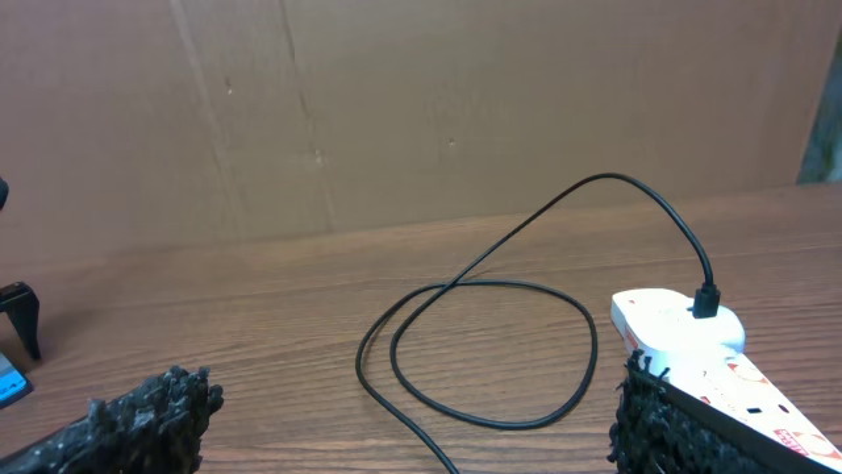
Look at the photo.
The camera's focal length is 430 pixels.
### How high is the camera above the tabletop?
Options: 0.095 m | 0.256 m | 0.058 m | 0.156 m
0.256 m

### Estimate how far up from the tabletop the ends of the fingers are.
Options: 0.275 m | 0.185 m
0.185 m

